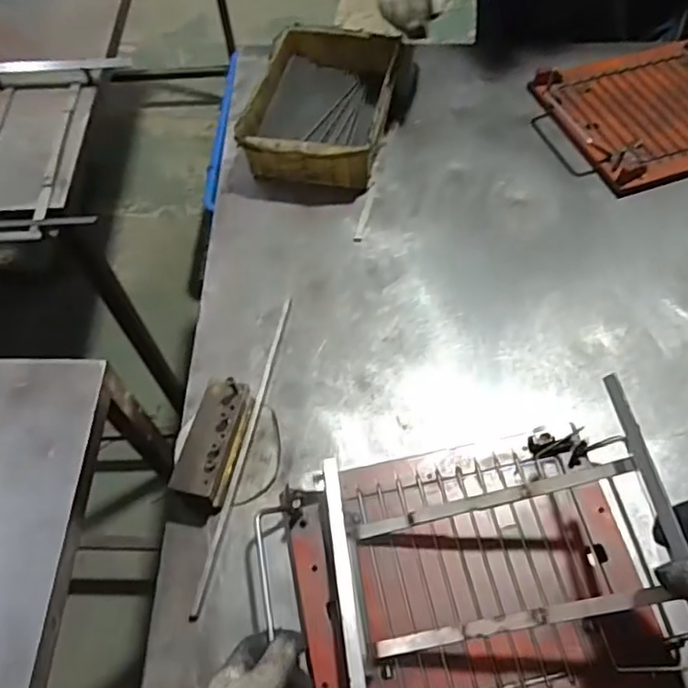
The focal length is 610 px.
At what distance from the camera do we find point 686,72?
2.996 ft

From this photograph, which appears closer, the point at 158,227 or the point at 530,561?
the point at 530,561

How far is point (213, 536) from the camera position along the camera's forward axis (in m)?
0.592

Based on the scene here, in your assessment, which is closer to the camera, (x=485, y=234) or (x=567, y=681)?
(x=567, y=681)

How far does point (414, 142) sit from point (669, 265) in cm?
37.0

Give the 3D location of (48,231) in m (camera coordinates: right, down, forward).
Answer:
(-0.322, -0.122, 0.667)

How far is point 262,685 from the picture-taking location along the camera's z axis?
0.450 meters

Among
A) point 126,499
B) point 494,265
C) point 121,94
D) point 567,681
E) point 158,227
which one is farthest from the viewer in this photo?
point 121,94

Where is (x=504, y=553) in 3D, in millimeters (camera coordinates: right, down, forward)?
(148, 193, 563)

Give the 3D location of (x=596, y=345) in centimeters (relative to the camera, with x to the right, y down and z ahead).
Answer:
(28.2, 0.2, 68.4)

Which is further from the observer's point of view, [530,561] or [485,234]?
[485,234]

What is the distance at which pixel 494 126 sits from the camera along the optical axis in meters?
0.875

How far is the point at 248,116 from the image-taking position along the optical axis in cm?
81.2

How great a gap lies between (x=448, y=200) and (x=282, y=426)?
14.76 inches

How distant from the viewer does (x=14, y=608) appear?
433 mm

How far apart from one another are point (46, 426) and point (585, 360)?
54.3 centimetres

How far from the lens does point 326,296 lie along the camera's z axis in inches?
28.68

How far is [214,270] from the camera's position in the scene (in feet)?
2.440

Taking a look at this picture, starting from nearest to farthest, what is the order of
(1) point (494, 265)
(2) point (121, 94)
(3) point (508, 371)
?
(3) point (508, 371)
(1) point (494, 265)
(2) point (121, 94)

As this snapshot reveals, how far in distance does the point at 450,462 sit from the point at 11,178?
0.602 metres

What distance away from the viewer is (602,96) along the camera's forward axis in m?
0.886

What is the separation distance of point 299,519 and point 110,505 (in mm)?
799

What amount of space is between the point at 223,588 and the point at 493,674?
249 mm
